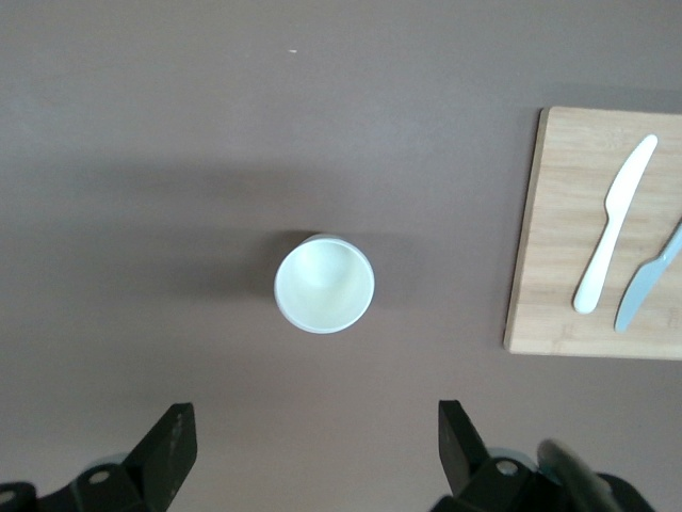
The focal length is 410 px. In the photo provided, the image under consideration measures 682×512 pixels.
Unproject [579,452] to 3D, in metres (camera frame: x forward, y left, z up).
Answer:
(0.457, -0.264, -0.218)

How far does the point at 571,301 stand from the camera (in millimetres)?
402

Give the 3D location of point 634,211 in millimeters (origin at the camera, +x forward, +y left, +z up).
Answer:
(382, -272, 43)

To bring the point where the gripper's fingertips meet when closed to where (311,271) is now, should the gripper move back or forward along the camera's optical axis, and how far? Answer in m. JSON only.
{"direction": "forward", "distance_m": 0.233}

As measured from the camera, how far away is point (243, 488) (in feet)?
1.47

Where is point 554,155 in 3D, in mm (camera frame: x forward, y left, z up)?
(368, -190, 92)

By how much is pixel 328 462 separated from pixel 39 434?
302mm

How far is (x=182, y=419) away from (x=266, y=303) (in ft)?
0.87

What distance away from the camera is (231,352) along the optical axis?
0.41 m

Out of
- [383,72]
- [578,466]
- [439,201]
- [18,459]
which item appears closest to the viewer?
[578,466]

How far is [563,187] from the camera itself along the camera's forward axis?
37.5cm

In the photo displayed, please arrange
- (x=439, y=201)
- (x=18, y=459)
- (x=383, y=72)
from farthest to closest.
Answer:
(x=18, y=459), (x=439, y=201), (x=383, y=72)

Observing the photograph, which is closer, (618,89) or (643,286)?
(618,89)

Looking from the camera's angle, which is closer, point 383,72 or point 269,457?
point 383,72

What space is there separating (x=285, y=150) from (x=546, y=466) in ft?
1.05

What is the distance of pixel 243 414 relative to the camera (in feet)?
1.41

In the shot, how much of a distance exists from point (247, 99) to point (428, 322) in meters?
0.27

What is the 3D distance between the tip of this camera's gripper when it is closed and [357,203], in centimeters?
25.0

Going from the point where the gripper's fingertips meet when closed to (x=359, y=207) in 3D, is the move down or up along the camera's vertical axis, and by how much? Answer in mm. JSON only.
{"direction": "up", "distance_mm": 107}

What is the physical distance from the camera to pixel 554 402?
44.1cm

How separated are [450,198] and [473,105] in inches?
3.39

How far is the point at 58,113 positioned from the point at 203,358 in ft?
0.85

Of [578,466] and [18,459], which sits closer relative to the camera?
[578,466]

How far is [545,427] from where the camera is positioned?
447 mm

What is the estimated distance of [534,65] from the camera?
36.4cm

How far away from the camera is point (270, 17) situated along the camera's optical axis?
1.137 ft

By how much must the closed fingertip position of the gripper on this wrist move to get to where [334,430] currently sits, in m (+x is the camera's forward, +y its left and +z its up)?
(0.273, -0.001, -0.124)
